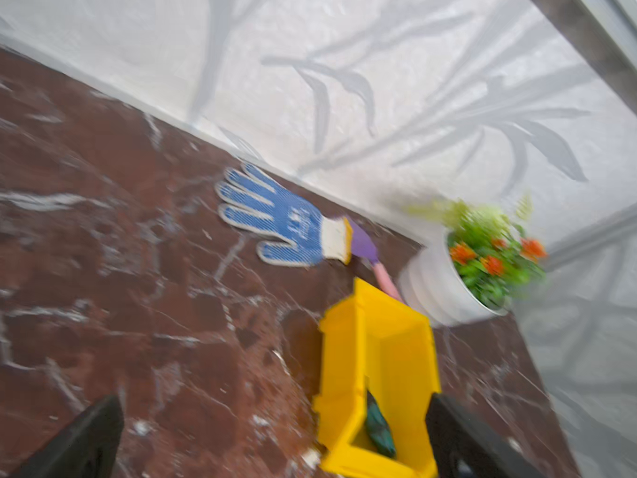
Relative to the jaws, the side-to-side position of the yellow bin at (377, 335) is 141 millimetres right.
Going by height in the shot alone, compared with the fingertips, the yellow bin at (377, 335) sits higher.
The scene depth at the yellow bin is 429 millimetres.
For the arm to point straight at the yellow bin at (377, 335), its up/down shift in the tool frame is 220 millimetres down.
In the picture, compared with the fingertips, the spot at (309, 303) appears higher.
